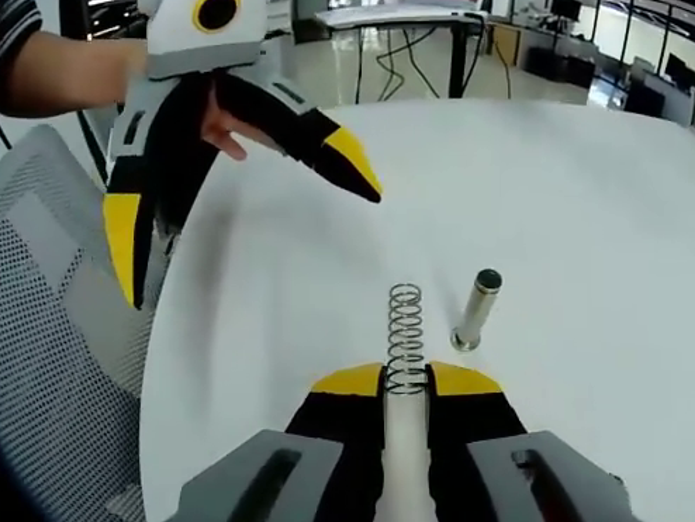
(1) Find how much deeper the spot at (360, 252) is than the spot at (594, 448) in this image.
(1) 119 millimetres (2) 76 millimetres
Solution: (1)
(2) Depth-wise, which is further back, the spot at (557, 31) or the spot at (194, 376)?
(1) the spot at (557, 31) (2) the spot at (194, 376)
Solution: (1)
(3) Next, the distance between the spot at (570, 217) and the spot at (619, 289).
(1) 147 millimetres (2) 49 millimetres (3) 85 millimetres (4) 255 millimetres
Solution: (3)
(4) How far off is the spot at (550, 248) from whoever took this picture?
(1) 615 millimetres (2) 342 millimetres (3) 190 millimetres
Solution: (3)
